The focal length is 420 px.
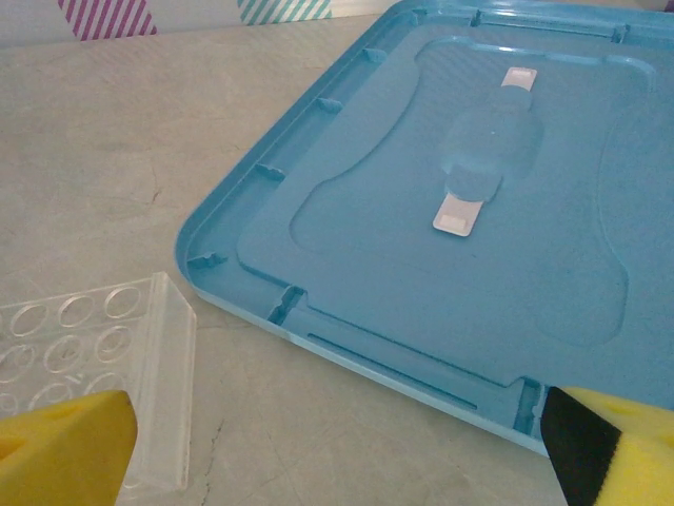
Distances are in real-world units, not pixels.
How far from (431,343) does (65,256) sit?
201mm

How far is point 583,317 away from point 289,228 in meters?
0.141

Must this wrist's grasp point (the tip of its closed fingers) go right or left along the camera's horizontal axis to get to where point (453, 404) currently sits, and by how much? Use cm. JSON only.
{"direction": "right", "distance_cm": 4.2}

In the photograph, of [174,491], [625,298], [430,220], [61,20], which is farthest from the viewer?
[61,20]

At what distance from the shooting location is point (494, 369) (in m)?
0.160

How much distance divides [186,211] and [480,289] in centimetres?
16.7

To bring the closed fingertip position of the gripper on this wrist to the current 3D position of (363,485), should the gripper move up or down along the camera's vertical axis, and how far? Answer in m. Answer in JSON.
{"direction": "down", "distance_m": 0.046}

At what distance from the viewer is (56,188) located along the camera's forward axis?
268 mm

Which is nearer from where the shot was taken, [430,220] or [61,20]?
[430,220]

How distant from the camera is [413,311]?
0.180m

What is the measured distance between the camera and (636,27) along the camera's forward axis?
30.0cm

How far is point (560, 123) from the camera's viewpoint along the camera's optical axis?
248 millimetres

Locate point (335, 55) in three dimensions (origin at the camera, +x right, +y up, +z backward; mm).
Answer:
(3, 166, -343)

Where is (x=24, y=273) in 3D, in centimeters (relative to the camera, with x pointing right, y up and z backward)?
(-16.8, -1.0, -22.4)

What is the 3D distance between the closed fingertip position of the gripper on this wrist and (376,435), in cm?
7.1

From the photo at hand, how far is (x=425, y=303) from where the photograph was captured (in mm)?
182

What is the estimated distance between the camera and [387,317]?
17.9cm

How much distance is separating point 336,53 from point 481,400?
298mm

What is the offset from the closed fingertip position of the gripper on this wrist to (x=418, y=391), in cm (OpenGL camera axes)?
(3.0, -1.5, -5.9)

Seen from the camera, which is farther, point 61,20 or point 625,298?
point 61,20

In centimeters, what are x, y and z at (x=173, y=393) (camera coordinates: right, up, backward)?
(-6.1, -5.3, -15.7)

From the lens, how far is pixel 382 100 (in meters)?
0.281

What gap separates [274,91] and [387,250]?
0.596 feet

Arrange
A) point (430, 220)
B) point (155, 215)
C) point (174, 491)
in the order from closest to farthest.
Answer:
point (174, 491) → point (430, 220) → point (155, 215)

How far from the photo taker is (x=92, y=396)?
85 mm

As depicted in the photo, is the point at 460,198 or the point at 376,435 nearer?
the point at 376,435

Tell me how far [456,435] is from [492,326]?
0.154ft
